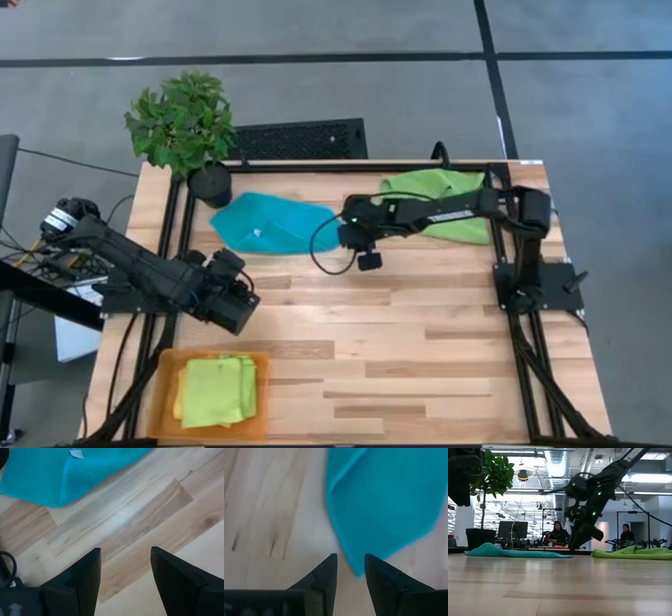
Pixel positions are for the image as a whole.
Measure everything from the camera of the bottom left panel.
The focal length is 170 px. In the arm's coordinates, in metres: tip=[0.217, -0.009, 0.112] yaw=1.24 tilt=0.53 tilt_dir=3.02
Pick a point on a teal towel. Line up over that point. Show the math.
Teal towel: at (72, 463)
Where the gripper would land: (128, 554)
Error right in the image ≈ -0.074 m
Error up in the image ≈ 0.125 m
Image right, in the arm's axes = (cos(yaw), sin(yaw)) = (cos(1.24), sin(1.24)) = (0.325, 0.946)
Image up, in the arm's axes = (-sin(yaw), cos(yaw)) = (-0.946, 0.325)
Move = error right × image right + error up × image up = -0.074 × (0.325, 0.946) + 0.125 × (-0.946, 0.325) = (-0.142, -0.029) m
Target = tip + move = (0.217, -0.009) + (-0.142, -0.029) = (0.075, -0.038) m
Length of the move = √((-0.142)² + (-0.029)²) = 0.145 m
Lined up before moving (within 0.02 m)? 0.145 ≥ 0.02, so no
